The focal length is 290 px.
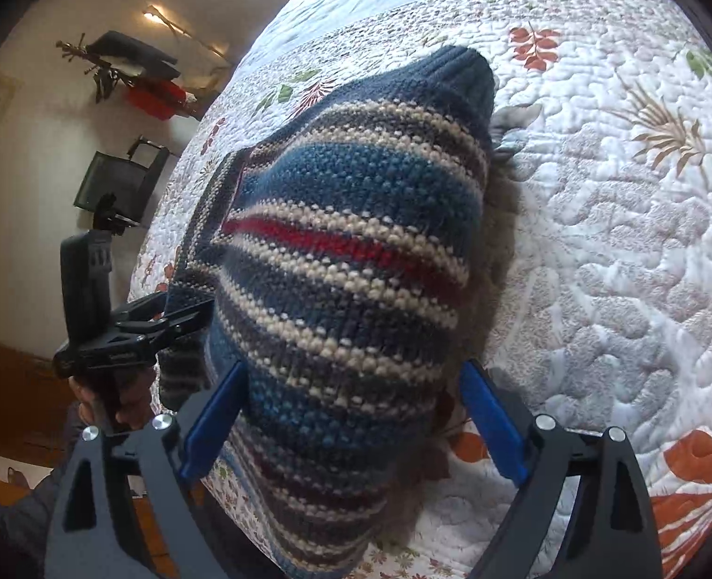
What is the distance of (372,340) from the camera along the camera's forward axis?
3.47 inches

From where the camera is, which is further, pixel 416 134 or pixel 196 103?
pixel 196 103

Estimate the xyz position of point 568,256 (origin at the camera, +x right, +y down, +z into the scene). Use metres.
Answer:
(0.108, -0.017, 0.116)

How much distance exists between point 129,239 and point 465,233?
2.152 meters

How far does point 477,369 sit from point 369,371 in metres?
0.045

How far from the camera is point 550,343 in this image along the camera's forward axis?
0.114 m

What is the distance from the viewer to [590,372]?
97 mm

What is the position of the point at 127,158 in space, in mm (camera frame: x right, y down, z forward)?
(-1600, -922, 1375)

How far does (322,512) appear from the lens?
90 millimetres

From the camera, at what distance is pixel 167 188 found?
2.042 ft

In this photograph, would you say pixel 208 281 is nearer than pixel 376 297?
No

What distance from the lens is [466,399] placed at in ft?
0.343

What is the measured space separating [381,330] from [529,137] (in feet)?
0.527

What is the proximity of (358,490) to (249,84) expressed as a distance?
730 millimetres

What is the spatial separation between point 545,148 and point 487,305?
10.6 cm

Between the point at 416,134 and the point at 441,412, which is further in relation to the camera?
the point at 441,412

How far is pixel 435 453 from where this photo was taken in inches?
5.31

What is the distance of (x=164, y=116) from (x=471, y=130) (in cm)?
222.5

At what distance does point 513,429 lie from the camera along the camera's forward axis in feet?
0.229

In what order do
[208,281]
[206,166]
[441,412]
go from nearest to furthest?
[441,412] → [208,281] → [206,166]

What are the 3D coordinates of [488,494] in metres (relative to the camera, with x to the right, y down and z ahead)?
(0.070, 0.107, 0.110)

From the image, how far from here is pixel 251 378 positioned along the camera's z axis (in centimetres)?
10.0

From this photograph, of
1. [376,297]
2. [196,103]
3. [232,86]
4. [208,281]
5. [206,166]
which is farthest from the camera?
[196,103]
